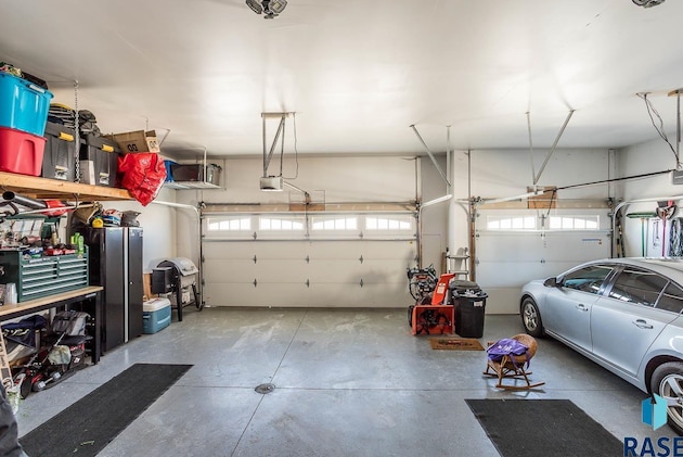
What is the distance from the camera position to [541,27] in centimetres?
218

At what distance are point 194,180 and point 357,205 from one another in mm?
3150

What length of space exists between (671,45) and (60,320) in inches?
259

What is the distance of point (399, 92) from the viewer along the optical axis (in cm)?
328

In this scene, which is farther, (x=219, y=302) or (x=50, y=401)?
(x=219, y=302)

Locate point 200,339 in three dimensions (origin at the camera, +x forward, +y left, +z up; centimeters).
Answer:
(470, 215, -168)

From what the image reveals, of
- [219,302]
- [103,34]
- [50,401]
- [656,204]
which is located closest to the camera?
[103,34]

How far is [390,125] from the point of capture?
4439 millimetres

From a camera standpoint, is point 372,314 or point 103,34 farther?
point 372,314

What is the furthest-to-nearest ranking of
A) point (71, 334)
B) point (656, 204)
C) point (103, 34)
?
point (656, 204), point (71, 334), point (103, 34)

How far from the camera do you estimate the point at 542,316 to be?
171 inches

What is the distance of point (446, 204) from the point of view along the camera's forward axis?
250 inches

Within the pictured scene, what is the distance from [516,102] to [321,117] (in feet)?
7.69

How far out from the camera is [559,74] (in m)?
2.85

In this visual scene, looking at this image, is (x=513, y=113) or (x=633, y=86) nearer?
(x=633, y=86)

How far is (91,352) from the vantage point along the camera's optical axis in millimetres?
3928

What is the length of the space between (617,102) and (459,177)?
2.59m

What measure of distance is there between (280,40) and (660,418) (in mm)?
4336

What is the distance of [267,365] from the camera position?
3.77 m

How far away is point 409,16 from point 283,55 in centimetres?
104

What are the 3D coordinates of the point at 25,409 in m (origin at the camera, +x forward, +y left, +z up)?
(2.86, 2.92, -1.68)

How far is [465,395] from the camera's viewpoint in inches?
120

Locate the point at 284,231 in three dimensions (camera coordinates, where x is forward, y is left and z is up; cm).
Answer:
(659, 121, -7)
